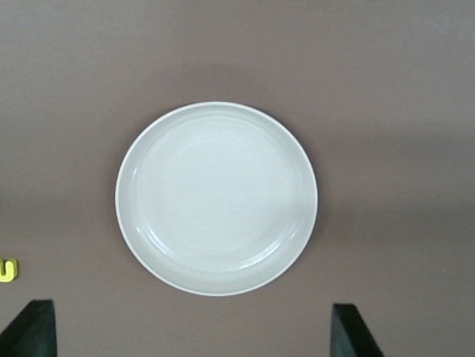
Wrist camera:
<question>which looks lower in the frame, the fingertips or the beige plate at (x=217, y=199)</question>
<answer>the fingertips</answer>
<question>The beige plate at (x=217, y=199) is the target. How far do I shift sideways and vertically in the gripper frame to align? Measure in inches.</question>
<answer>0.1 in to the right and 1.4 in down</answer>
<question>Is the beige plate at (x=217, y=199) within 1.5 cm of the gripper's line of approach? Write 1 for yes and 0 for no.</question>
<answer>0</answer>
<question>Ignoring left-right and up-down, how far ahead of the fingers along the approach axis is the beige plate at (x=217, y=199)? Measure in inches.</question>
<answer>12.5 in</answer>
